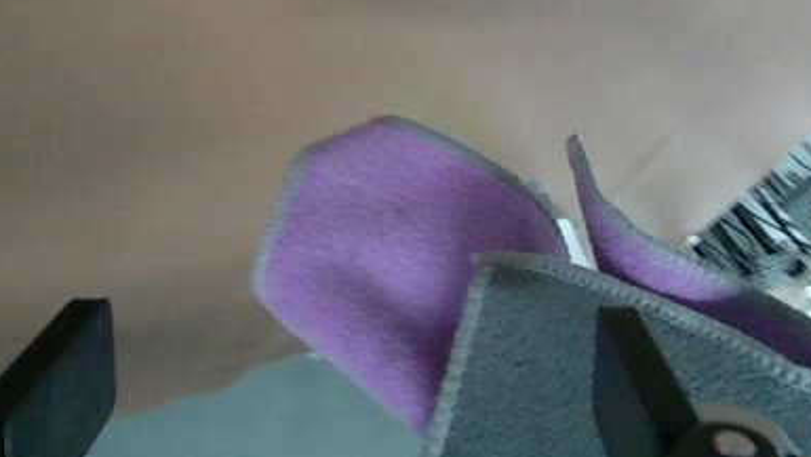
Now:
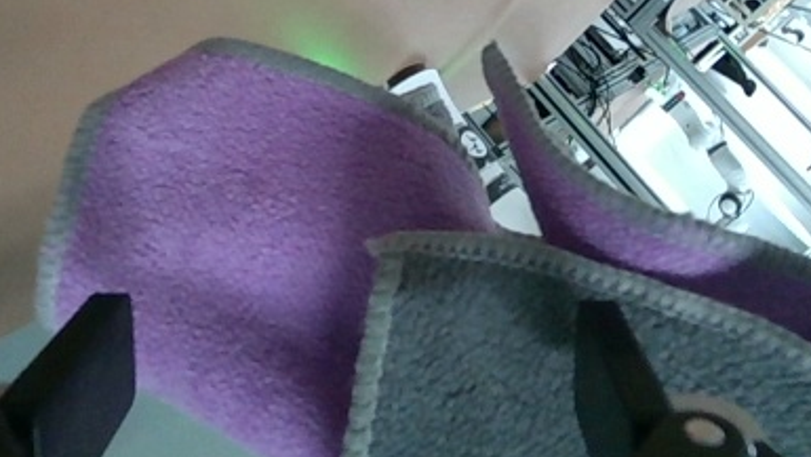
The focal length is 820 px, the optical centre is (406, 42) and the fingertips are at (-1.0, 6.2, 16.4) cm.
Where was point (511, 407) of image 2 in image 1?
[559, 379]
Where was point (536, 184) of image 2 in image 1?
[592, 231]
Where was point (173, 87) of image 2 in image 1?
[356, 142]
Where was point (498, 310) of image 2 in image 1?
[555, 309]
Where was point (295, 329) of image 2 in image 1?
[417, 319]
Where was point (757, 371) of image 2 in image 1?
[732, 368]
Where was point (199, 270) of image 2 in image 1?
[358, 266]
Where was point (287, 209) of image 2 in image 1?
[421, 233]
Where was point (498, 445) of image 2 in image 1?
[547, 405]
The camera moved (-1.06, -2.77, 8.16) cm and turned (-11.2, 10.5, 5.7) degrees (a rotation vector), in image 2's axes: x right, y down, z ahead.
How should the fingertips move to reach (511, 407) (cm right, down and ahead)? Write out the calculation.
Same point in image 1: (559, 379)
Lens distortion: small
Corrected for the turn = (559, 379) rotated by (11.2, -10.5, -5.7) degrees = (425, 191)
Shift in y = 191 - 407 = -216 px
Pixels from centre = 191 - 42 = 149 px
Depth = (focal length * move down - pixels from centre * move ahead) / shift = (820 * (-2.77) - 149 * 8.16) / (-216) = (-2271.4 - 1215.84) / (-216) = -3487.24 / (-216) = 16.1 cm
Right of the camera = (x - centre x) * depth / focal length = (511 - 406) * 16.1 / 820 = 2.1 cm
Down from the camera = (y - centre y) * depth / focal length = (407 - 42) * 16.1 / 820 = 7.2 cm
From the fingertips = (right, down, depth) - fingertips = (2.1, 7.2, 16.1) - (-1.0, 6.2, 16.4) = (3.1, 1.0, -0.3) cm
Is that point where the fingertips would close? maybe
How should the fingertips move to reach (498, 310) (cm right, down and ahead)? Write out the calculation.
Same point in image 1: (555, 309)
Lens distortion: small
Corrected for the turn = (555, 309) rotated by (11.2, -10.5, -5.7) degrees = (416, 129)
Shift in y = 129 - 310 = -181 px
Pixels from centre = 129 - 42 = 87 px
Depth = (focal length * move down - pixels from centre * move ahead) / shift = (820 * (-2.77) - 87 * 8.16) / (-181) = (-2271.4 - 709.92) / (-181) = -2981.32 / (-181) = 16.5 cm
Right of the camera = (x - centre x) * depth / focal length = (498 - 406) * 16.5 / 820 = 1.9 cm
Down from the camera = (y - centre y) * depth / focal length = (310 - 42) * 16.5 / 820 = 5.4 cm
From the fingertips = (right, down, depth) - fingertips = (1.9, 5.4, 16.5) - (-1.0, 6.2, 16.4) = (2.9, -0.8, 0.1) cm
Is that point where the fingertips would close? maybe
